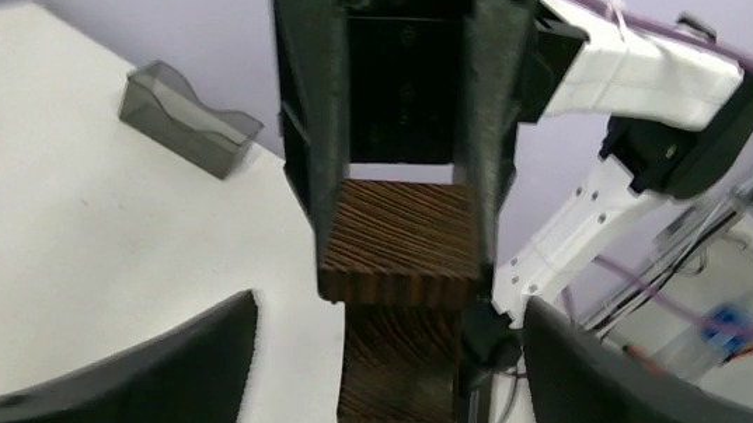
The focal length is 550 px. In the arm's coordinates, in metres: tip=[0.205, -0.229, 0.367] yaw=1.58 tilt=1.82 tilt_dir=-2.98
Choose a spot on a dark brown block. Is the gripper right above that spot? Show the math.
Dark brown block: at (401, 352)
Where the gripper would land: (385, 302)
Offset right in the image ≈ 0.003 m
Offset up in the image ≈ -0.020 m
Image right, in the arm's axes = (cos(yaw), sin(yaw)) = (cos(1.58), sin(1.58)) = (-0.009, 1.000)
Image up, in the arm's axes = (-sin(yaw), cos(yaw)) = (-1.000, -0.009)
Move = offset right × image right + offset up × image up = 0.003 × (-0.009, 1.000) + (-0.020) × (-1.000, -0.009) = (0.020, 0.003) m
New position = tip + move = (0.205, -0.229) + (0.020, 0.003) = (0.225, -0.226) m
Distance to move = √(0.020² + 0.003²) = 0.02022 m
Lined up (within 0.02 m)? 0.02022 ≥ 0.02, so no
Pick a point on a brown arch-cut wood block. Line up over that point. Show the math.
Brown arch-cut wood block: at (398, 261)
Where the gripper would land: (385, 302)
Offset right in the image ≈ -0.010 m (measured in the arm's xy plane; from this camera angle, the point appears right of the landing spot)
Offset up in the image ≈ -0.020 m (measured in the arm's xy plane; from this camera angle, the point appears above the landing spot)
Image right, in the arm's axes = (cos(yaw), sin(yaw)) = (cos(1.58), sin(1.58)) = (-0.009, 1.000)
Image up, in the arm's axes = (-sin(yaw), cos(yaw)) = (-1.000, -0.009)
Move = offset right × image right + offset up × image up = -0.010 × (-0.009, 1.000) + (-0.020) × (-1.000, -0.009) = (0.020, -0.010) m
New position = tip + move = (0.205, -0.229) + (0.020, -0.010) = (0.225, -0.239) m
Distance to move = √(0.020² + (-0.010)²) = 0.022 m
Lined up to begin with (within 0.02 m)? 0.022 ≥ 0.02, so no
